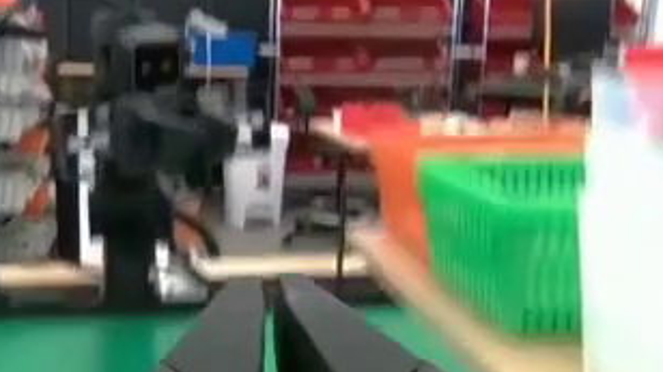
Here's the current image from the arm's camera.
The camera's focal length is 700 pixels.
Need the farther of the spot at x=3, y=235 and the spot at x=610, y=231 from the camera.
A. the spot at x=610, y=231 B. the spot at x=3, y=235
B. the spot at x=3, y=235
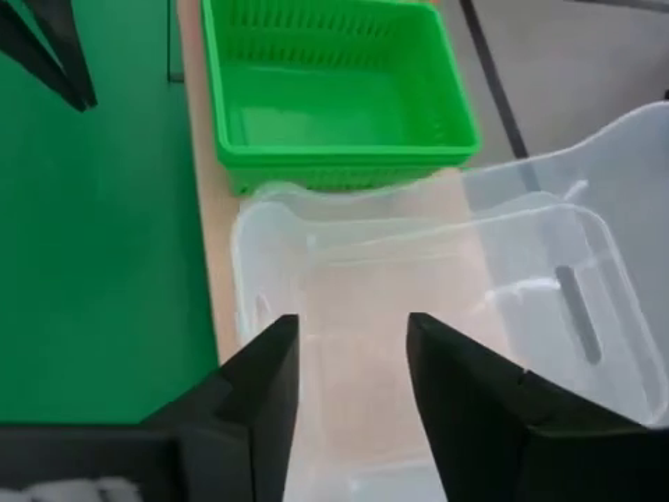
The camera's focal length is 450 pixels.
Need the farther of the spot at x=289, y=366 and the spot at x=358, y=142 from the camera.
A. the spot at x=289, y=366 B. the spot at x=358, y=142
B. the spot at x=358, y=142
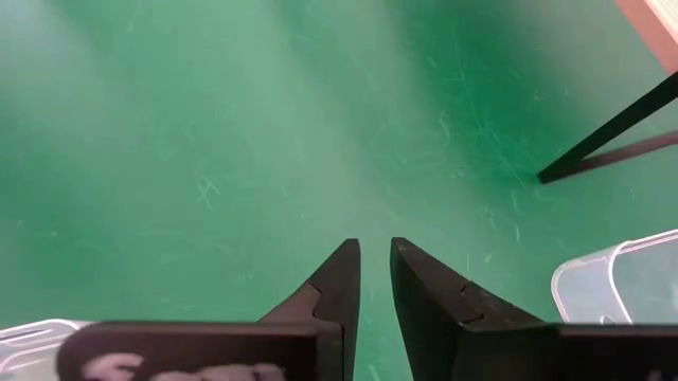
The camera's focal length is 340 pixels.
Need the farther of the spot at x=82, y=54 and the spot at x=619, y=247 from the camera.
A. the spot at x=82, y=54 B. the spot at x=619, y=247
A. the spot at x=82, y=54
